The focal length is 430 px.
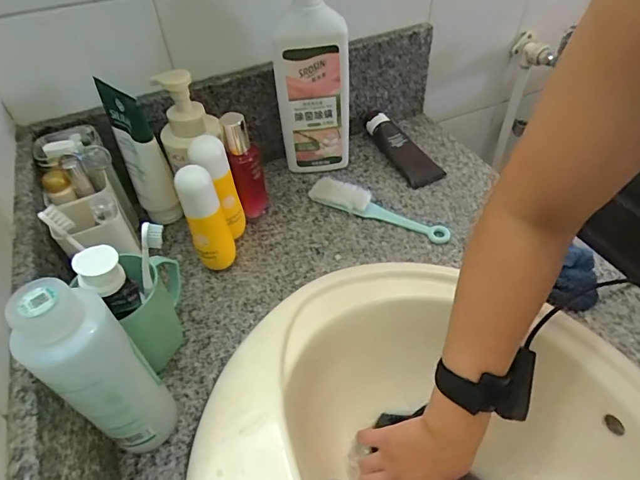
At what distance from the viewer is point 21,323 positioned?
266 millimetres

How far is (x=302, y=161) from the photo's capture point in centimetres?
65.1

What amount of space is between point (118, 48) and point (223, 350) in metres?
0.40

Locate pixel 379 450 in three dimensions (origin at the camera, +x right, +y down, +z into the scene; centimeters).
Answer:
(6.4, 23.0, 46.9)

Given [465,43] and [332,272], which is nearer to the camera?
[332,272]

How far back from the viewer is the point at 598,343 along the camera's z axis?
44.9 cm

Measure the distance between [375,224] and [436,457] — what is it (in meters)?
0.29

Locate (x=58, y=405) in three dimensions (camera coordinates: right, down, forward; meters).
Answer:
(-0.196, 0.124, 0.321)

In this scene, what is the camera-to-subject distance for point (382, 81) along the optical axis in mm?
689

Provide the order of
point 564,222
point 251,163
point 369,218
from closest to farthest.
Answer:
1. point 564,222
2. point 251,163
3. point 369,218

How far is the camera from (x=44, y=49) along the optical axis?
0.50 metres

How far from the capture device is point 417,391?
0.54 meters

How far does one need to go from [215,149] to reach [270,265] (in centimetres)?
16.1

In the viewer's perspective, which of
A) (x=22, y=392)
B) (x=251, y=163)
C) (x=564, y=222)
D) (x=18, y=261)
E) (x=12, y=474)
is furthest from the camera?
(x=251, y=163)

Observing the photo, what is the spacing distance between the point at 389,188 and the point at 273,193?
0.17 m

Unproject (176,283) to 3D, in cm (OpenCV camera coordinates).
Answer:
(-18.4, 5.6, 54.9)

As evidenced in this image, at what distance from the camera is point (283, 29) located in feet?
1.75

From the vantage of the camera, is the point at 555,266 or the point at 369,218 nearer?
the point at 555,266

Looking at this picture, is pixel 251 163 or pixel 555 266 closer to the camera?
pixel 555 266

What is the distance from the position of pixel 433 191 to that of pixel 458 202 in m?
0.04

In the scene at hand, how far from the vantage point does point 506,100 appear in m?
0.85

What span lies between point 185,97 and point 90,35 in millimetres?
140

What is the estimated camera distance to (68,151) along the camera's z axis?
1.585 ft
